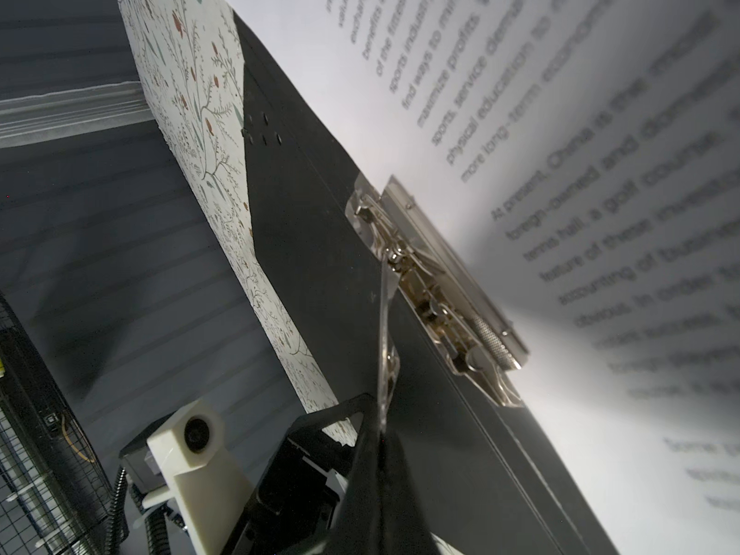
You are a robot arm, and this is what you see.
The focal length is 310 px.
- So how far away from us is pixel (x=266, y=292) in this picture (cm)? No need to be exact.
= 43
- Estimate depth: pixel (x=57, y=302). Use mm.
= 528
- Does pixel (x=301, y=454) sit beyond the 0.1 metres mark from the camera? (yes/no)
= Yes.
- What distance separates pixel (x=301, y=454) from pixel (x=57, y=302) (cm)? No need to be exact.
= 54
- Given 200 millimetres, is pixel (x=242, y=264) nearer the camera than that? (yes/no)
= No.
